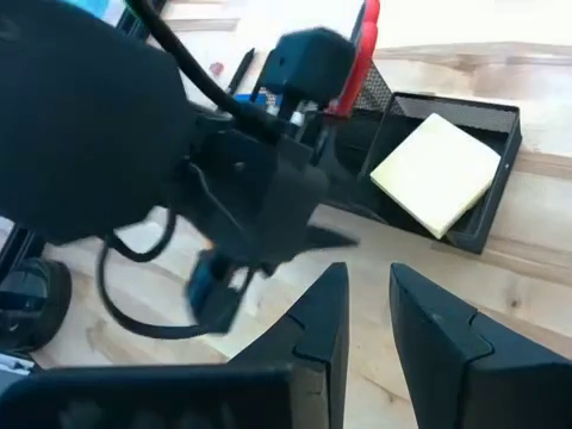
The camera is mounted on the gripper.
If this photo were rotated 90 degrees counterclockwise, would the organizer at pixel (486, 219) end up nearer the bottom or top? top
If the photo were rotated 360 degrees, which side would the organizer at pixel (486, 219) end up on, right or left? right
